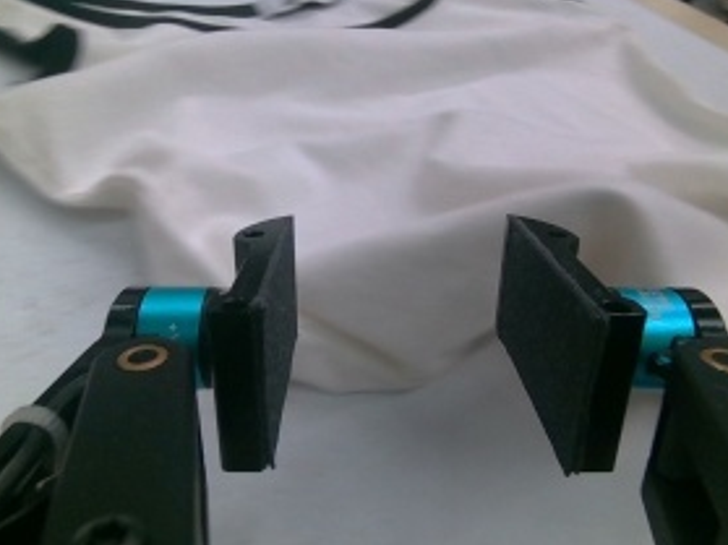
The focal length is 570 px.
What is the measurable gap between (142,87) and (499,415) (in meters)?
0.171

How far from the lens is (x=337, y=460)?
0.147 m

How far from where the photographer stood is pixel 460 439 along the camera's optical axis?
15.7 cm

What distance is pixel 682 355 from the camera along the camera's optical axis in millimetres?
73

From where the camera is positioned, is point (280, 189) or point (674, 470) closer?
point (674, 470)

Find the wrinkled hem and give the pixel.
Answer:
(410, 298)

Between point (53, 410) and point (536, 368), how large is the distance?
0.236 ft

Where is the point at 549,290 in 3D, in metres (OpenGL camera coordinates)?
(0.029, -0.003, -0.091)

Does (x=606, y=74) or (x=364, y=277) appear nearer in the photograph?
(x=364, y=277)

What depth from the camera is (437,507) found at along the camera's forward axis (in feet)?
0.471

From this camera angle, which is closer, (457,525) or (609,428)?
(609,428)

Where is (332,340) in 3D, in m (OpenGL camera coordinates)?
(-0.009, -0.019, -0.156)

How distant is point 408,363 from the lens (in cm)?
16.0

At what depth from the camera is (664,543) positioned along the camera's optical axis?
73mm

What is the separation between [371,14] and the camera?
1.081ft

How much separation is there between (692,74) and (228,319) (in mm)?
386

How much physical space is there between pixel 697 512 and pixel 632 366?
19mm

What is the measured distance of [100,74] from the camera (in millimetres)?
201
